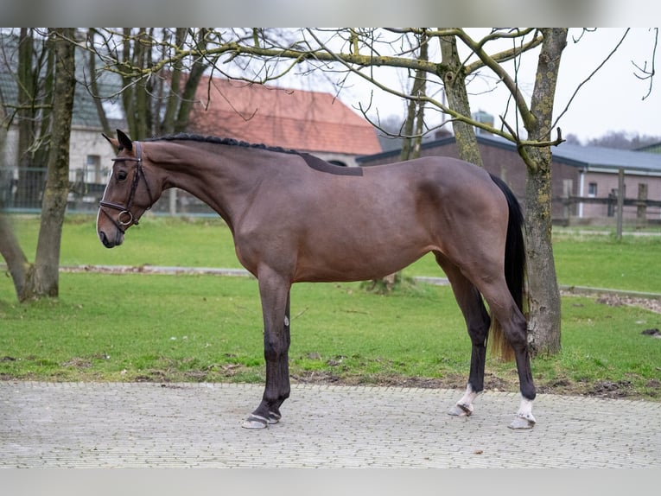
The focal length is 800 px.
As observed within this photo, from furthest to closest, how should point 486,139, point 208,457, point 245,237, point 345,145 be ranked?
point 345,145
point 486,139
point 245,237
point 208,457

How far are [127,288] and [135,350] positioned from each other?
5875mm

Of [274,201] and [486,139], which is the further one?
[486,139]

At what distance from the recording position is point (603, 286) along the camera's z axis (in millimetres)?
15193

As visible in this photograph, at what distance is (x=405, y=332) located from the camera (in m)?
10.7

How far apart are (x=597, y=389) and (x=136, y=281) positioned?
10.5 metres

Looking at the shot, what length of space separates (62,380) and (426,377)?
139 inches

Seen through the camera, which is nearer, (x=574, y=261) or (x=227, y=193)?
(x=227, y=193)

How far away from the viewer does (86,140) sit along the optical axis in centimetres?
2897

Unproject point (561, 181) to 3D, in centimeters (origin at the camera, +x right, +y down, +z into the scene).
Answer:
(612, -178, 2115)

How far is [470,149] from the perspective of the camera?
8.85 m

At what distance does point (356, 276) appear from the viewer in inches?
247

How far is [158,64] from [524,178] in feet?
36.5

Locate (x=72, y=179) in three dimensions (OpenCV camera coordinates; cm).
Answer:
(-889, -236, 2746)

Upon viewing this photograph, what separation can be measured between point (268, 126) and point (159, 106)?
7.84m

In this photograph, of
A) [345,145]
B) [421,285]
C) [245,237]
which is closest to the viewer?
[245,237]

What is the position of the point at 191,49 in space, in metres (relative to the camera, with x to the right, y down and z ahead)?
(-1.40, -1.99, 8.00)

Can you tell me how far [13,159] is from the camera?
42.8 feet

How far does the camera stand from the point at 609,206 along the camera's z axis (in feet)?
60.2

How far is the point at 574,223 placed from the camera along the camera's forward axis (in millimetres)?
19262

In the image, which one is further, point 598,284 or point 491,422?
point 598,284

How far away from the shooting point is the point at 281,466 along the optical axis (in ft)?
15.8

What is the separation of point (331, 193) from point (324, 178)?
154mm
